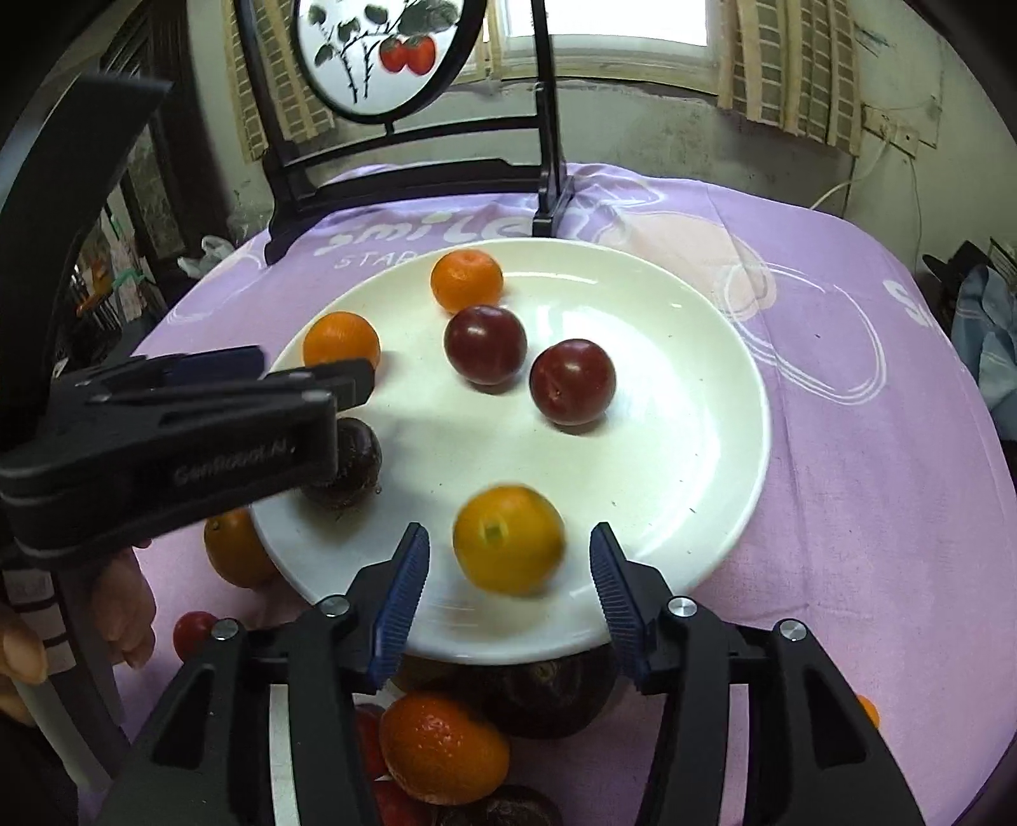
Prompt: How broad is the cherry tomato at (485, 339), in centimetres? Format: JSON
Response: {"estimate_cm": 4.1}

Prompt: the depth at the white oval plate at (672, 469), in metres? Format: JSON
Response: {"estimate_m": 0.162}

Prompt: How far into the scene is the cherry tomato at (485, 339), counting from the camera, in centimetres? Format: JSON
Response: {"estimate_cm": 18.1}

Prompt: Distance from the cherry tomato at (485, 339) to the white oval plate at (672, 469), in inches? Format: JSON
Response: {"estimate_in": 4.1}

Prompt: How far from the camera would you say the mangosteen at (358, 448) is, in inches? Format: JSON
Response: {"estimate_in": 6.2}

